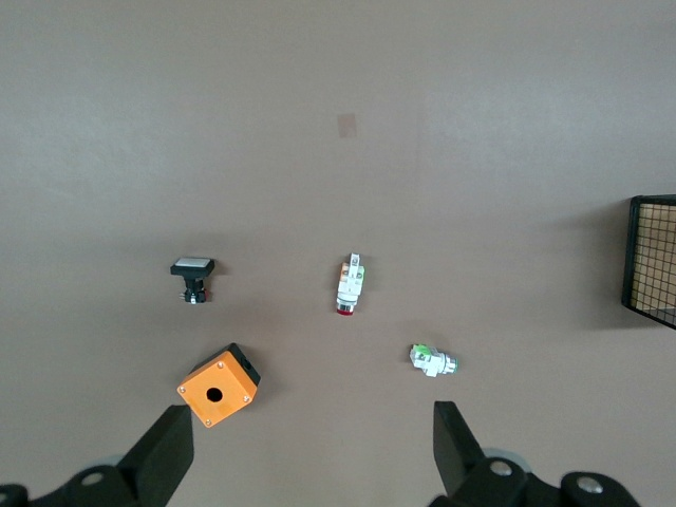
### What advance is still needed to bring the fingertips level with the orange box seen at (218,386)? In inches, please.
14.3 inches

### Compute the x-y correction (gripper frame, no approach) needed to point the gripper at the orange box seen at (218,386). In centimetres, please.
Left 15.3 centimetres, then down 13.9 centimetres

